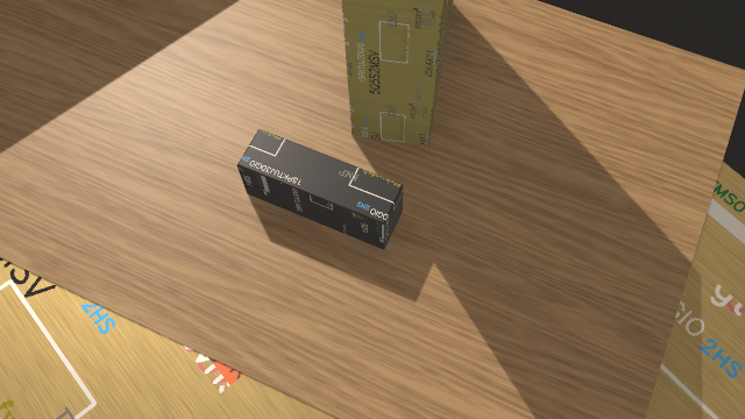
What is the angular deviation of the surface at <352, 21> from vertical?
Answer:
0 degrees.
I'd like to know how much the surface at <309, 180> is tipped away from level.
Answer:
0 degrees.
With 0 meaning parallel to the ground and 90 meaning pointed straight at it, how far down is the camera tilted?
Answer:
64 degrees.
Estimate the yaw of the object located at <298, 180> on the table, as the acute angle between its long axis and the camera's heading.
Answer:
64 degrees.
